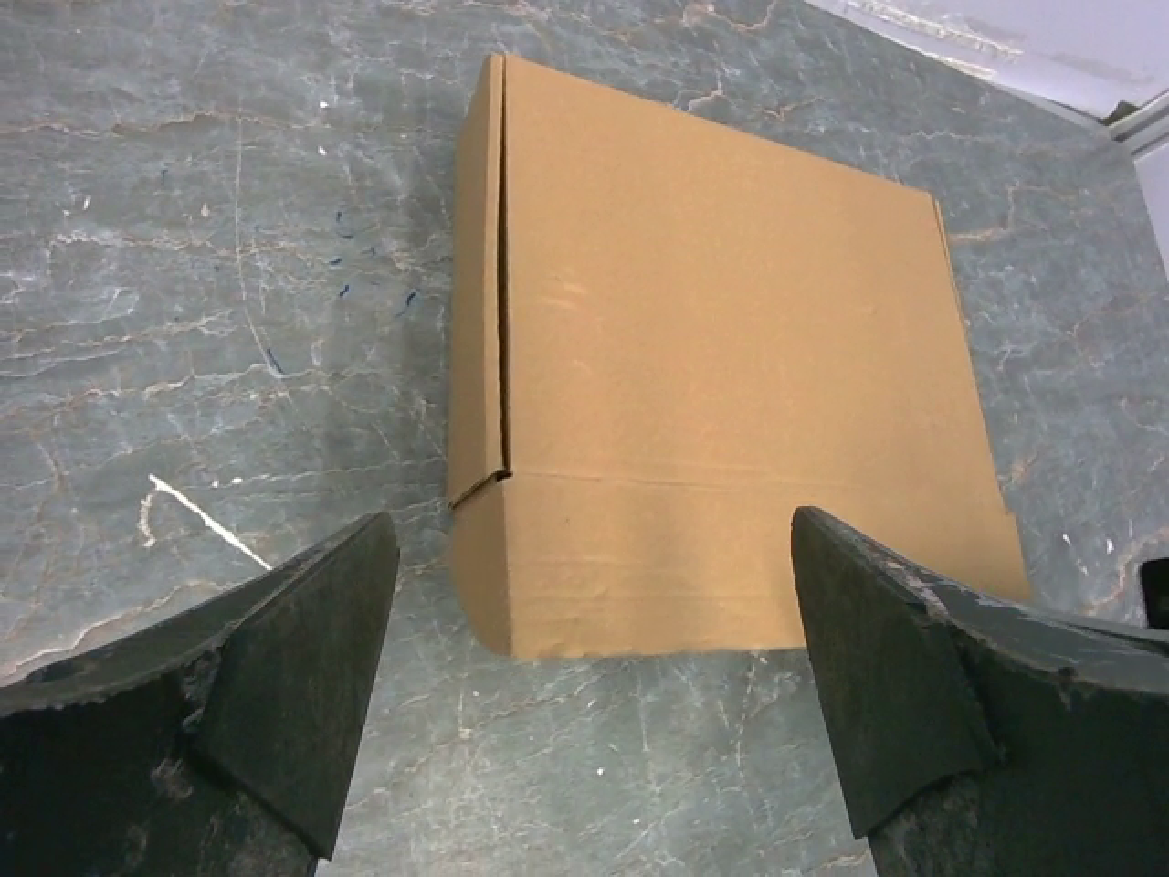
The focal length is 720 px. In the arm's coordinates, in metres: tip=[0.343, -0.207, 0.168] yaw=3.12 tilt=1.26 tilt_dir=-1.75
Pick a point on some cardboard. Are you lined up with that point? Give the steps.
Cardboard: at (707, 337)
Spot straight below the gripper: (417, 607)
Error right in the picture ≈ 0.095 m
Error up in the picture ≈ 0.105 m
Picture right, in the arm's axes = (cos(yaw), sin(yaw)) = (cos(3.12), sin(3.12)) = (-1.000, 0.022)
Picture up, in the arm's axes = (-sin(yaw), cos(yaw)) = (-0.022, -1.000)
Move = error right * picture right + error up * picture up = 0.095 * (-1.000, 0.022) + 0.105 * (-0.022, -1.000) = (-0.097, -0.103) m
Goal = tip + move = (0.343, -0.207) + (-0.097, -0.103) = (0.246, -0.310) m
Distance to move = sqrt((-0.097)^2 + (-0.103)^2) = 0.141 m
Lined up (within 0.02 m)? 0.141 >= 0.02, so no
